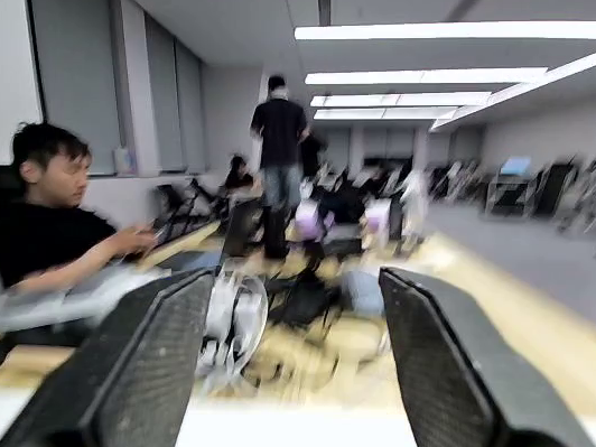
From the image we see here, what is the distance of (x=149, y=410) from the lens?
0.064 m

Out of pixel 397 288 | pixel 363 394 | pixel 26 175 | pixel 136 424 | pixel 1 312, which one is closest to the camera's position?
pixel 136 424

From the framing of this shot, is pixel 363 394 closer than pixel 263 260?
Yes

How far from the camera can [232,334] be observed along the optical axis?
1.823 feet

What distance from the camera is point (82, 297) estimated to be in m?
0.560

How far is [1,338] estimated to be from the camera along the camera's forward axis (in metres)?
0.567

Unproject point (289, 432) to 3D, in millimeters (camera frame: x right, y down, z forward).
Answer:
(-10, 254, 391)

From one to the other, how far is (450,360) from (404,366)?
2.1cm

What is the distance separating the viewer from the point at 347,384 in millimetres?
496

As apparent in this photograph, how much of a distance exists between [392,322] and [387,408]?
435mm

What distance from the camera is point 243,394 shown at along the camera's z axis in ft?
1.527

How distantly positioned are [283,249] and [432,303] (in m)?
1.117

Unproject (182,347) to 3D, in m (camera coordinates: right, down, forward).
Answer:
(-0.028, 0.030, 0.079)

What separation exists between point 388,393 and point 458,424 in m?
0.481

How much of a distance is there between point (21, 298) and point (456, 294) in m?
0.799

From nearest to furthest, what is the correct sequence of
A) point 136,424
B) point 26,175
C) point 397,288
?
point 136,424, point 397,288, point 26,175

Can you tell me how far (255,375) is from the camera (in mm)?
494

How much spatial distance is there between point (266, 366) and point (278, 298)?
0.878 ft

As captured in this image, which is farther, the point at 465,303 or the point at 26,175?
the point at 26,175

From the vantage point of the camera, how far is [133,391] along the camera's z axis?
0.196 ft

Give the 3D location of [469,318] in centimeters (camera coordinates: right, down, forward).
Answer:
(3.4, 1.9, 6.6)

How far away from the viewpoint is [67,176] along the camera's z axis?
1.060 m
